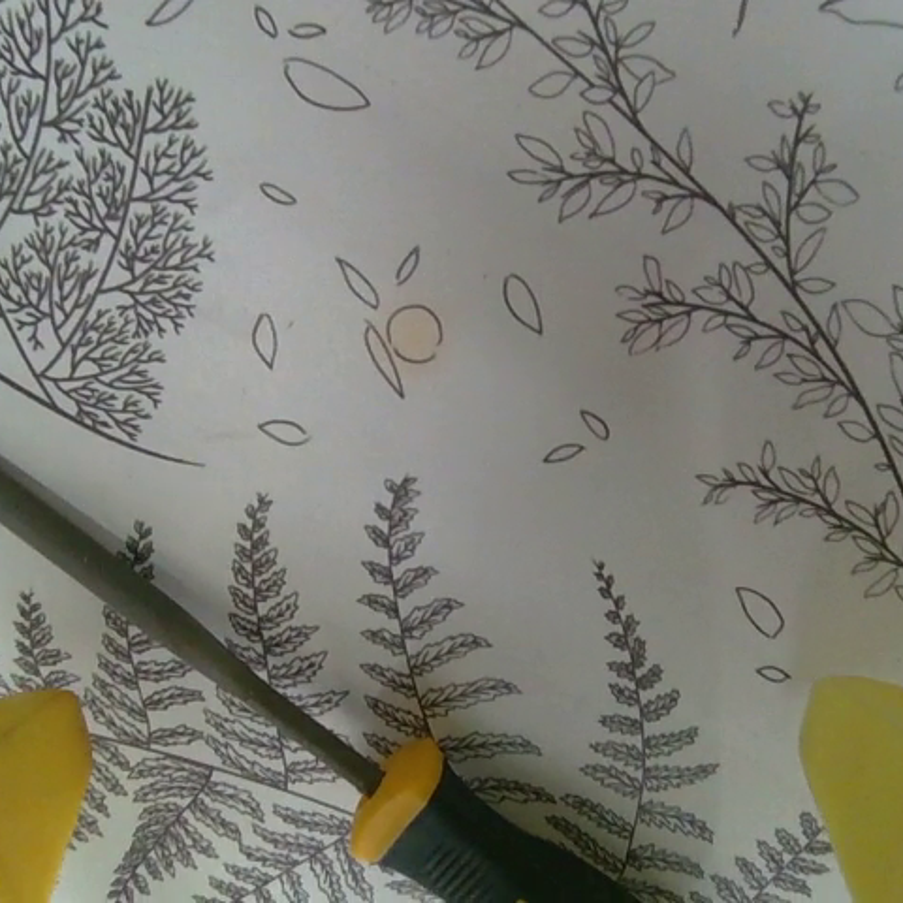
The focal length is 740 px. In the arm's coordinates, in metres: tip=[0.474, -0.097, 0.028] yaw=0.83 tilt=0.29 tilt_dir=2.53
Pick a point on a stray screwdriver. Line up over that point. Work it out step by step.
Stray screwdriver: pixel (420, 823)
Where the gripper would land: (445, 686)
Offset right in the picture ~ -0.003 m
Offset up in the picture ~ -0.013 m
Picture right, in the arm's axes = (cos(yaw), sin(yaw)) = (cos(0.83), sin(0.83)) = (0.675, 0.738)
Picture up, in the arm's axes = (-sin(yaw), cos(yaw)) = (-0.738, 0.675)
Move = offset right * picture right + offset up * picture up = -0.003 * (0.675, 0.738) + (-0.013) * (-0.738, 0.675) = (0.008, -0.011) m
Target = tip + move = (0.474, -0.097) + (0.008, -0.011) = (0.482, -0.108) m
Distance to move = sqrt(0.008**2 + (-0.011)**2) = 0.014 m
Lined up before the move (within 0.02 m)? 0.014 < 0.02, so yes
